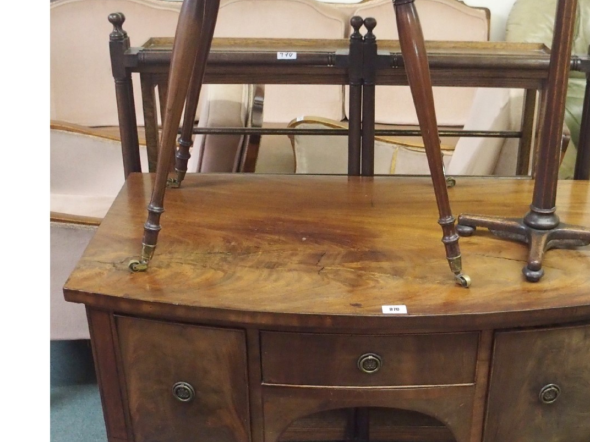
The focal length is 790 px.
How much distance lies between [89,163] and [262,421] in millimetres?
1537

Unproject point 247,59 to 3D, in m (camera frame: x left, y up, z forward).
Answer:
(0.10, 0.36, 1.77)

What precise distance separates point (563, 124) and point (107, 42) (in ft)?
7.90

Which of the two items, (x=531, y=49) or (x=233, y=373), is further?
(x=531, y=49)

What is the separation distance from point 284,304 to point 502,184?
677 mm

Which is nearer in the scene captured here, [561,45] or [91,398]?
[561,45]

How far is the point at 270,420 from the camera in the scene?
4.62 ft

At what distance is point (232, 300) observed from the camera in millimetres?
1295

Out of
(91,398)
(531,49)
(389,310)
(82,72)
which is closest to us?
(389,310)

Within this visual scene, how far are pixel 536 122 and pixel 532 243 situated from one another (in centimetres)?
60

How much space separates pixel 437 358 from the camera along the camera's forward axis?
4.35 feet

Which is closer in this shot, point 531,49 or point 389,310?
point 389,310

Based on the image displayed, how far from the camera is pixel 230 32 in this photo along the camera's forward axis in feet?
10.4

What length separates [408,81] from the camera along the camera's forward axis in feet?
4.62

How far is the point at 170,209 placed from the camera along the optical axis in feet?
5.30

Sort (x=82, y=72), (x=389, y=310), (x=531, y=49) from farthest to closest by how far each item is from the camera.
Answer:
(x=82, y=72) → (x=531, y=49) → (x=389, y=310)

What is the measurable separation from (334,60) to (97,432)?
4.10 ft

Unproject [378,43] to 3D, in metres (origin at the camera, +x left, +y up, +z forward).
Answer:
(-0.20, 0.42, 1.84)

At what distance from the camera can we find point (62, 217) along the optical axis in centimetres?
219

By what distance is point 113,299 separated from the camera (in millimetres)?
1332

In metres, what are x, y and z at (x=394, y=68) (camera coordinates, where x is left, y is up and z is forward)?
(-0.23, 0.34, 1.76)

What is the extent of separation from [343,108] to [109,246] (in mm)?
1839

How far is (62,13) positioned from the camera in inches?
127
